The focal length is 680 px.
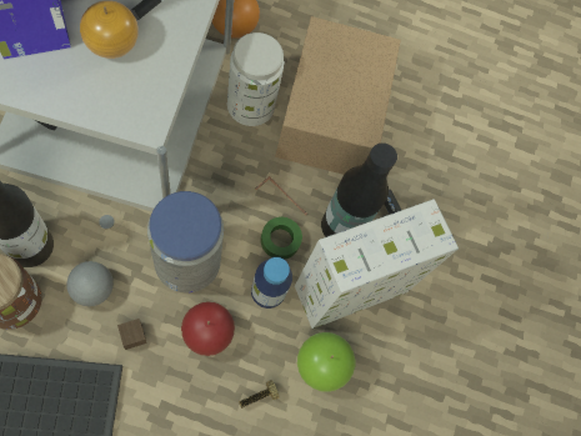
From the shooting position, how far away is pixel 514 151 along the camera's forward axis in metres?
1.035

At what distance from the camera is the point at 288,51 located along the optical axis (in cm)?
104.6

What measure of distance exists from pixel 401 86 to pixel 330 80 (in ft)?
0.567

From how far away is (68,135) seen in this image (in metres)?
0.936

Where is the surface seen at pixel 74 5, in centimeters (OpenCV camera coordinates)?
(-24.9, -24.6, 78.5)

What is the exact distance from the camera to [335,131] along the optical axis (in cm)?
89.7

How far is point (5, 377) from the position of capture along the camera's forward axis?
82.1 centimetres

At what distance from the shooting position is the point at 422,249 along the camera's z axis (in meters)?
0.745

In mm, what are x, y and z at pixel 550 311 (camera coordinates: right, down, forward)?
(360, 129, 954)

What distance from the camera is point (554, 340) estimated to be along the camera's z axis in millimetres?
940

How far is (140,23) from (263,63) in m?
0.164

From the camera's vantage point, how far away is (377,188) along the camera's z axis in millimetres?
791
